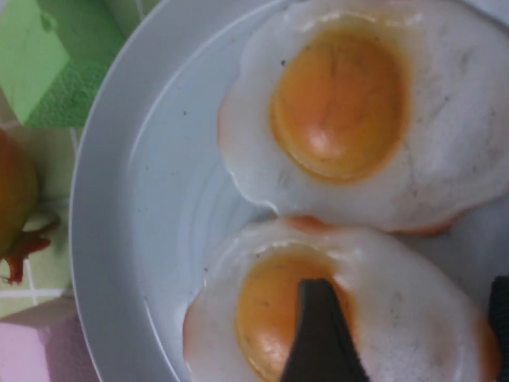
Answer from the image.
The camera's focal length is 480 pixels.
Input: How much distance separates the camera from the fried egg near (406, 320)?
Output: Around 12.3 centimetres
